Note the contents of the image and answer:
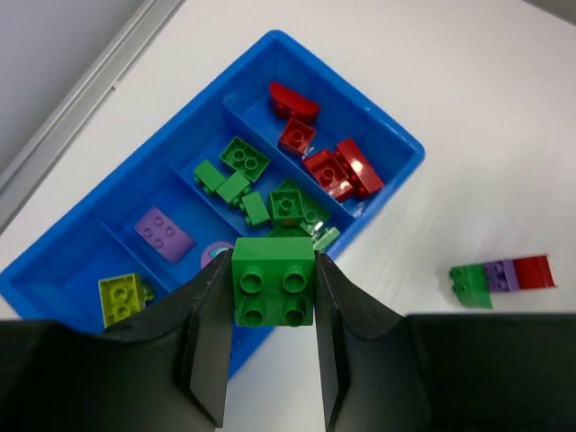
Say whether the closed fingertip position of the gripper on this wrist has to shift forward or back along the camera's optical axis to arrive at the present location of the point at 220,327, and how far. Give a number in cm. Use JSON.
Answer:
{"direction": "back", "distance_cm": 4.0}

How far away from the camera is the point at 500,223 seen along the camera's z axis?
40.2 centimetres

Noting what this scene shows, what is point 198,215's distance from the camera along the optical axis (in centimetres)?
38.3

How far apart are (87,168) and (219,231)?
169 millimetres

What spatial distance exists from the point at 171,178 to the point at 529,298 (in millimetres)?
414

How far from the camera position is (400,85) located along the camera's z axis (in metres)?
0.437

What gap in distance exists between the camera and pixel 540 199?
410 millimetres

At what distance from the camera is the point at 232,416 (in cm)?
34.5

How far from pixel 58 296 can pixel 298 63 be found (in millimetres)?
325

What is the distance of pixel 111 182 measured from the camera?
0.306m

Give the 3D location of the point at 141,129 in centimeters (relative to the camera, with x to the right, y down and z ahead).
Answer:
(-17.5, -10.2, 40.9)

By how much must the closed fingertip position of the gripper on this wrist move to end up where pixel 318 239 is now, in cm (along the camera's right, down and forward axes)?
(3.4, 0.5, 20.7)

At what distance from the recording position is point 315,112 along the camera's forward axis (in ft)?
1.263

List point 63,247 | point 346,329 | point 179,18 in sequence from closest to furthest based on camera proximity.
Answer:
point 346,329, point 63,247, point 179,18

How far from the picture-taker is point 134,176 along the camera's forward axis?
32.4 cm

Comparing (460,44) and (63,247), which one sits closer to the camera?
(63,247)

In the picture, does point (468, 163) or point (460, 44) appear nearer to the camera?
point (468, 163)

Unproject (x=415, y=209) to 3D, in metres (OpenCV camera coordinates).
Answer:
(0.141, -0.008, 0.401)

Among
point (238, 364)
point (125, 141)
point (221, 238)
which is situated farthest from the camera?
point (125, 141)

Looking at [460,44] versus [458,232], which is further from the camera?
[460,44]

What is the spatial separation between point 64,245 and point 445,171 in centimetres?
40.4

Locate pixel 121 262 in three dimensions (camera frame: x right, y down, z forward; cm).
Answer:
(-17.9, 4.8, 37.0)

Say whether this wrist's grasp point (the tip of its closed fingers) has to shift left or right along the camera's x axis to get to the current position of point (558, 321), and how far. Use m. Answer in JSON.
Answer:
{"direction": "right", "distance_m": 0.032}

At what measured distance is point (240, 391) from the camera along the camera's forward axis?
0.351 m

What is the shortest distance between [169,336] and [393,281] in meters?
0.347

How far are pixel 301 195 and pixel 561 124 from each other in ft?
1.124

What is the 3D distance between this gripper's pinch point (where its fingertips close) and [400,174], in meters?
0.210
